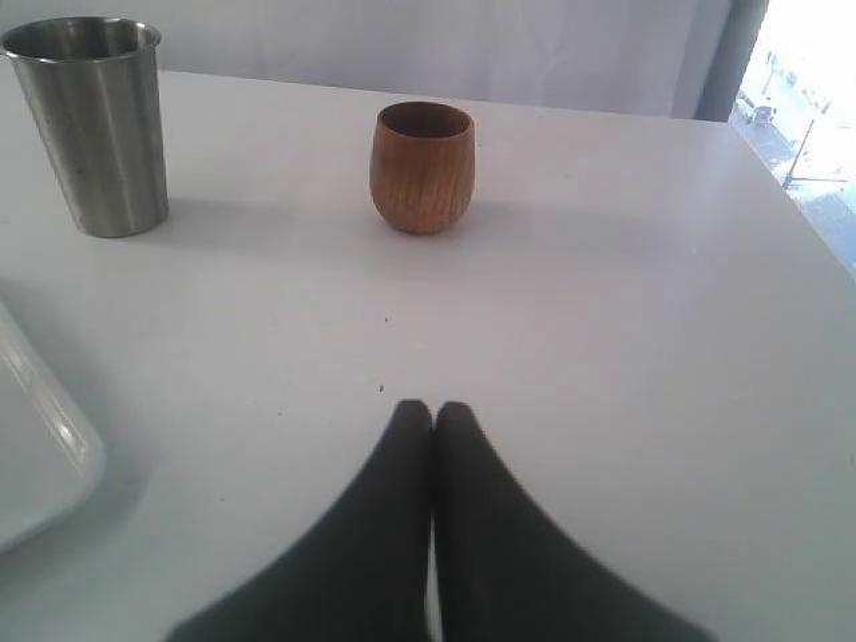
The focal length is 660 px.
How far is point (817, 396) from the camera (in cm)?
37.5
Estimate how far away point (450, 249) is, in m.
0.473
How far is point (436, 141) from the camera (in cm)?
42.4
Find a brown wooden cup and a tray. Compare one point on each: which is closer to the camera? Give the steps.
Brown wooden cup: at (421, 165), depth ≈ 43.5 cm
Tray: at (34, 448), depth ≈ 30.8 cm
Comparison: 30.8 < 43.5
Closer: tray
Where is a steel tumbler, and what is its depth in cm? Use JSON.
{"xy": [91, 123], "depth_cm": 40.1}
